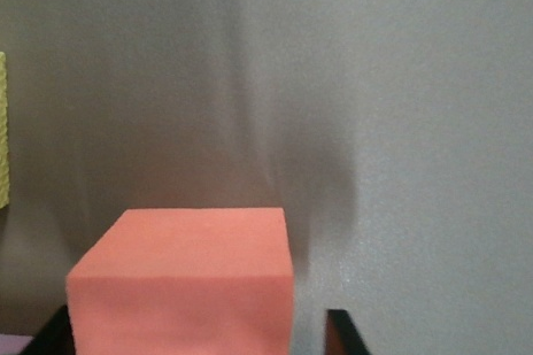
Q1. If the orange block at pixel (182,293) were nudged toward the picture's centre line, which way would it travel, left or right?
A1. Right.

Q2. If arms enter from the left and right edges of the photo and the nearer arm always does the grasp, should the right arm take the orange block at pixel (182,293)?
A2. No.

